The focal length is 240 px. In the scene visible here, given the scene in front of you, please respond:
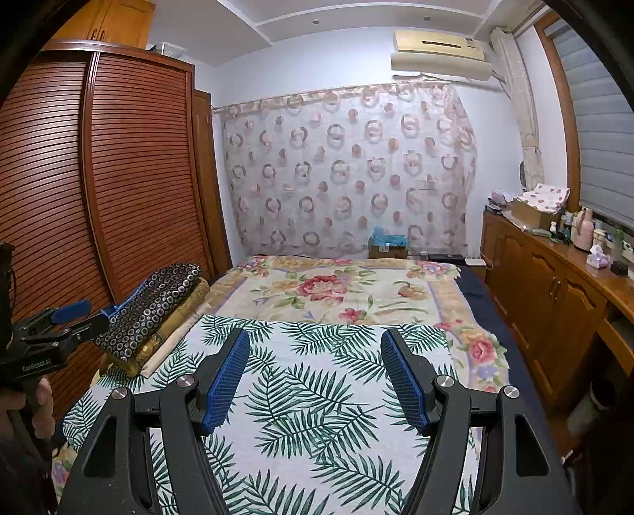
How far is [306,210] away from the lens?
88.51 inches

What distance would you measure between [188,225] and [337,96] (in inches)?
63.95

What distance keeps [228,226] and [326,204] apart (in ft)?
3.460

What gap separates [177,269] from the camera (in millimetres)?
423

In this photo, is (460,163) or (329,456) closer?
(329,456)

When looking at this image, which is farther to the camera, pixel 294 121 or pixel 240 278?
pixel 294 121

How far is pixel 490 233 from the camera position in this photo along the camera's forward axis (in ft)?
5.909

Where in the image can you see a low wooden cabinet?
[551, 289]

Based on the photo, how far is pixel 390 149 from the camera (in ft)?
6.219

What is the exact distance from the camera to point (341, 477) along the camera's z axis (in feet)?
0.708

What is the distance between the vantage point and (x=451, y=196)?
1.903 m

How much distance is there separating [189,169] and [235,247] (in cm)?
141.2

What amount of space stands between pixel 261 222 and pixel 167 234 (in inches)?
53.32

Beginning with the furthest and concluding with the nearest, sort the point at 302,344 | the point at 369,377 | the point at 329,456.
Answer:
the point at 302,344
the point at 369,377
the point at 329,456

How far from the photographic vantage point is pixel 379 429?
0.908ft

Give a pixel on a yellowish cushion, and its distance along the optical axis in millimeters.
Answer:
[174, 317], 373 millimeters

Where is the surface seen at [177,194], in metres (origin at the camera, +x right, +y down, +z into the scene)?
(-0.748, -0.395, 1.123)

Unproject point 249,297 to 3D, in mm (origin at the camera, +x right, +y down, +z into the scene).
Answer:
(-357, 141, 1225)

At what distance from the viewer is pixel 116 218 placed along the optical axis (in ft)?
2.468
